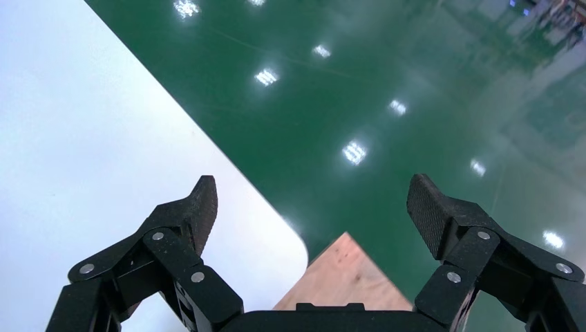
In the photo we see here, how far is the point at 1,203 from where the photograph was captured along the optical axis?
369 mm

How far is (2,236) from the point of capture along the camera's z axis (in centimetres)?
35.3
